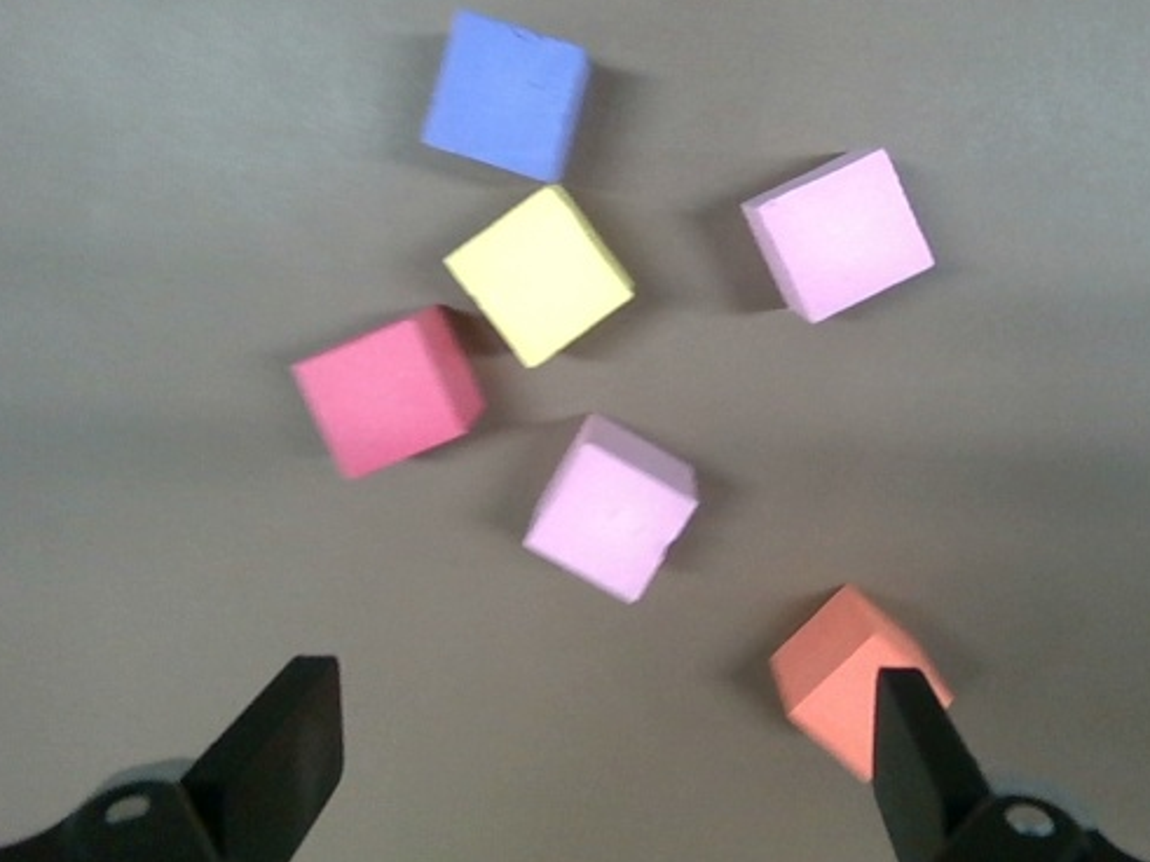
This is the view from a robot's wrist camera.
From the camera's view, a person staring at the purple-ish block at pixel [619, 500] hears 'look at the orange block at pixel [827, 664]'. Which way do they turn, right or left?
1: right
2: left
1
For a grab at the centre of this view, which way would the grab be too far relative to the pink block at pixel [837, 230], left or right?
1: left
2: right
1
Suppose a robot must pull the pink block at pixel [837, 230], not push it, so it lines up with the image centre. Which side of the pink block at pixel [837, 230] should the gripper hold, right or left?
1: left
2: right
1
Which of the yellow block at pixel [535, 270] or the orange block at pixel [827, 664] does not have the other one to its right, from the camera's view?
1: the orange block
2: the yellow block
1
